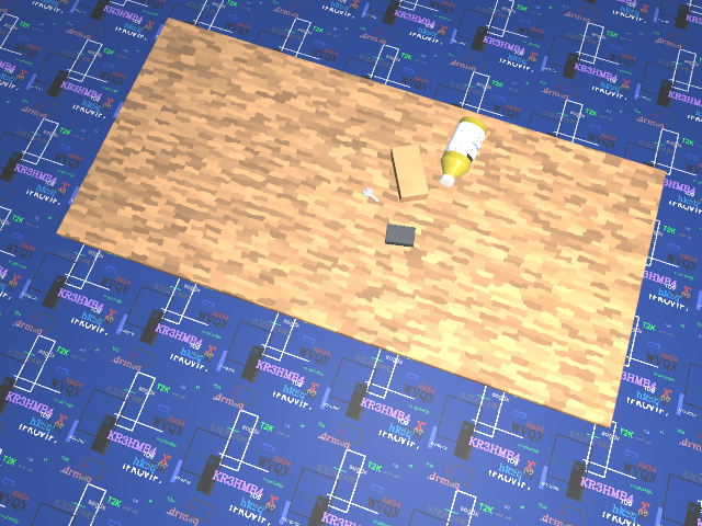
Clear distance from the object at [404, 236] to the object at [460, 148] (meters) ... 0.12
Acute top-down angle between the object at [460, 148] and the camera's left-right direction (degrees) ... 64
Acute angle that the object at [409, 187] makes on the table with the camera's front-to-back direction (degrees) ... 10
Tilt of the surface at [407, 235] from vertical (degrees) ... 90
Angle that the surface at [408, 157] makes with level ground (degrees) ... 0
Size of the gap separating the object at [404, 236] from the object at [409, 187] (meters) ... 0.06
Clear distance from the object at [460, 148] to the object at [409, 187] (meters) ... 0.03
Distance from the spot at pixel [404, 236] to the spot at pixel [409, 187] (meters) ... 0.11
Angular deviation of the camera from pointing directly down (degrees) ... 15
